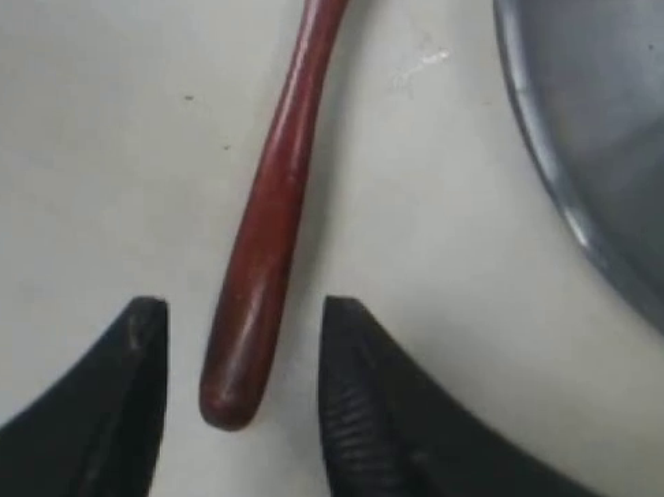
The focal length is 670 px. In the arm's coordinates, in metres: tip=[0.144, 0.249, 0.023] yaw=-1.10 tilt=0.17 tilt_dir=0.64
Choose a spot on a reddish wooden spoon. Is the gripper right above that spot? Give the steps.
Reddish wooden spoon: at (283, 174)
Where the gripper would land: (250, 294)
Gap right in the picture ≈ 0.006 m
Gap up in the picture ≈ 0.026 m
Picture right, in the arm's axes = (cos(yaw), sin(yaw)) = (cos(-1.10), sin(-1.10)) = (0.454, -0.891)
Picture up, in the arm's axes = (-sin(yaw), cos(yaw)) = (0.891, 0.454)
Move = gap right × picture right + gap up × picture up = 0.006 × (0.454, -0.891) + 0.026 × (0.891, 0.454) = (0.026, 0.006) m
Target = tip + move = (0.144, 0.249) + (0.026, 0.006) = (0.170, 0.255) m
Distance to move = √(0.026² + 0.006²) = 0.027 m
Lined up (within 0.02 m)? 0.027 ≥ 0.02, so no
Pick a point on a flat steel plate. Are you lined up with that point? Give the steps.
Flat steel plate: at (615, 45)
Where the gripper would land: (250, 294)
Gap right in the picture ≈ 0.075 m
Gap up in the picture ≈ 0.054 m
Picture right, in the arm's axes = (cos(yaw), sin(yaw)) = (cos(-1.10), sin(-1.10)) = (0.454, -0.891)
Picture up, in the arm's axes = (-sin(yaw), cos(yaw)) = (0.891, 0.454)
Move = gap right × picture right + gap up × picture up = 0.075 × (0.454, -0.891) + 0.054 × (0.891, 0.454) = (0.082, -0.042) m
Target = tip + move = (0.144, 0.249) + (0.082, -0.042) = (0.226, 0.207) m
Distance to move = √(0.082² + (-0.042)²) = 0.092 m
Lined up (within 0.02 m)? 0.092 ≥ 0.02, so no
